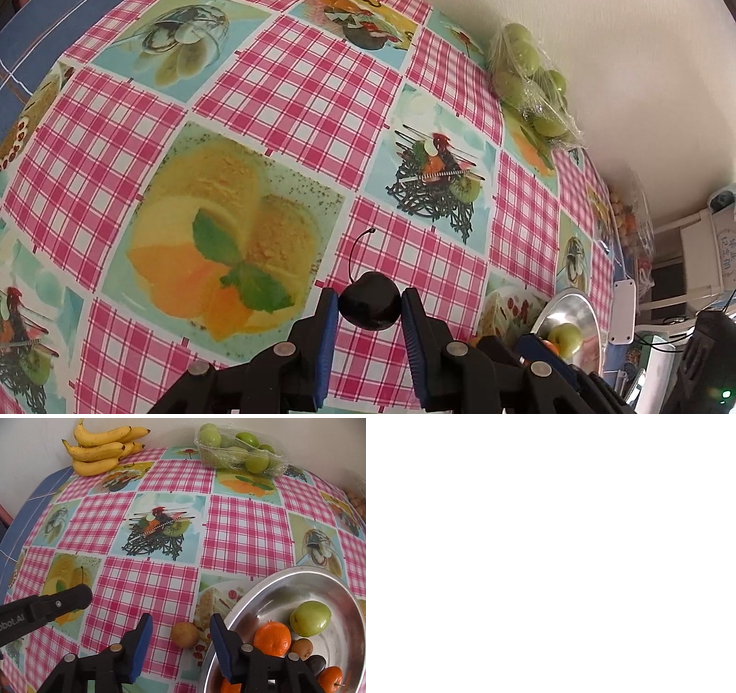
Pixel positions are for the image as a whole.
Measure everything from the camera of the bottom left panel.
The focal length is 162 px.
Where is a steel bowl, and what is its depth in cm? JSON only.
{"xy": [308, 571], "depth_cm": 13.2}
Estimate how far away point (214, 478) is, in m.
0.242
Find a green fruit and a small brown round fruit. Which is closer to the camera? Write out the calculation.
Green fruit: at (311, 618), depth ~ 11.5 cm
Small brown round fruit: at (185, 635), depth ~ 13.5 cm
Comparison: 11.5 < 13.5
Closer: green fruit
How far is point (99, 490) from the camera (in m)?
0.269
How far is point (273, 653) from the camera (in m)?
0.114
